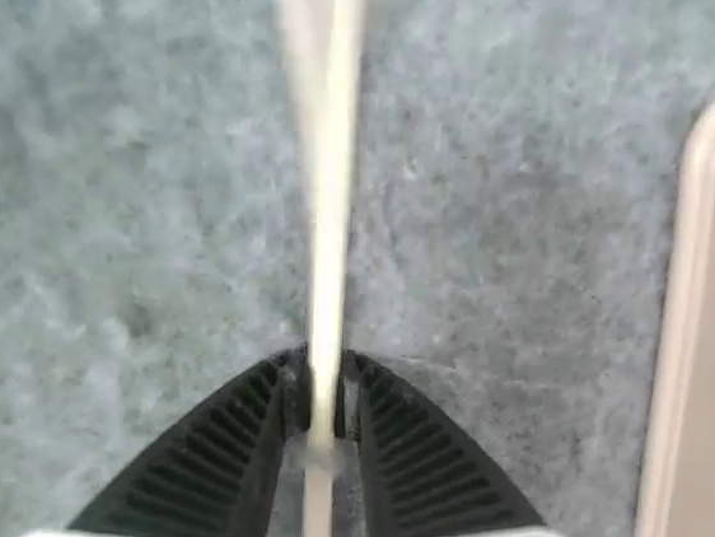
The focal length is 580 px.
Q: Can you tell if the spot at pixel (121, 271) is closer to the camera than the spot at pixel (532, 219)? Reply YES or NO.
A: YES
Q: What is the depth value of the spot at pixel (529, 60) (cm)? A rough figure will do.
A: 13
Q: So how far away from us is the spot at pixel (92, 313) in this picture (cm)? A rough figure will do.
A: 12
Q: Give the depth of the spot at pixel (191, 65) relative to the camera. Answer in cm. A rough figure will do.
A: 12
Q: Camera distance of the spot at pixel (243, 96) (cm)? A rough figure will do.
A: 12
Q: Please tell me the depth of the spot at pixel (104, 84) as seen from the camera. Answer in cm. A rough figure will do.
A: 11
